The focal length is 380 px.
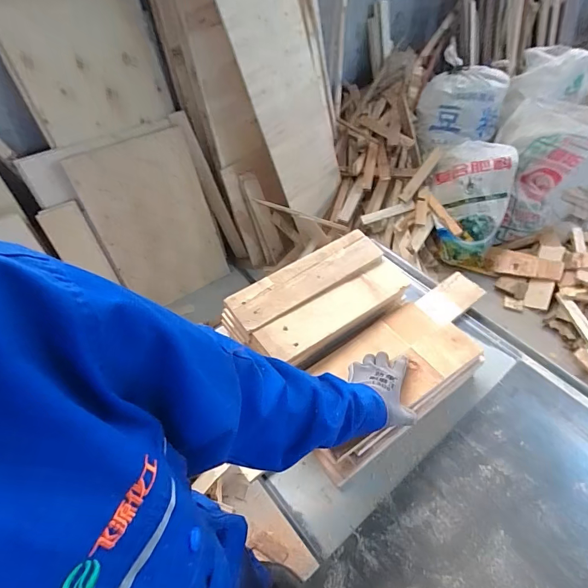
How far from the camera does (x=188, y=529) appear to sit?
245 mm

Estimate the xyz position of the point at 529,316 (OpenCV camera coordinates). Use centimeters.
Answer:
(118.8, 11.7, 186.0)

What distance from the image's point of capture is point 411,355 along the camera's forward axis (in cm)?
69.8

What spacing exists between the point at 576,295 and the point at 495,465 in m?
1.575

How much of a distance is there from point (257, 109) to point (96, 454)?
1.661m

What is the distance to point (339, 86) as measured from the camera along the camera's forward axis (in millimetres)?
2046

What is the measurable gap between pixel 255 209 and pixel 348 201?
0.530m

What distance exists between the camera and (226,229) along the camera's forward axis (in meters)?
1.965

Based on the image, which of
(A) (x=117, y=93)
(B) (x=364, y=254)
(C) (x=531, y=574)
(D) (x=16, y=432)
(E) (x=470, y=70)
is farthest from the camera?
(E) (x=470, y=70)

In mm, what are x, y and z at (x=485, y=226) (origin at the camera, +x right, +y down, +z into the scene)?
(978, -343, 1911)

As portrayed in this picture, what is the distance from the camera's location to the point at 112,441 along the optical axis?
0.708 ft

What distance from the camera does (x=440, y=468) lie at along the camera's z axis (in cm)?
66.2

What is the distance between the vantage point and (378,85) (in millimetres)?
2177

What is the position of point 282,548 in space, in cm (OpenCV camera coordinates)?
(-3.6, 85.0, 123.3)

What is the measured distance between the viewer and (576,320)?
1.723 m

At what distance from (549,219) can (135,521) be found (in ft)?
7.977

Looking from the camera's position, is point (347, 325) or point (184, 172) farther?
point (184, 172)

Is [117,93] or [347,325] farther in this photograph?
[117,93]

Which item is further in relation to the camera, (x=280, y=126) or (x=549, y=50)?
(x=549, y=50)

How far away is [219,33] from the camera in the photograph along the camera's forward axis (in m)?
1.476

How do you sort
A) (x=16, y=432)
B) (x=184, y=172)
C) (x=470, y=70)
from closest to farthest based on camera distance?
(x=16, y=432) < (x=184, y=172) < (x=470, y=70)

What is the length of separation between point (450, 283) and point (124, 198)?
137.7 cm

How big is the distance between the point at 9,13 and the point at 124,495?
165.1cm
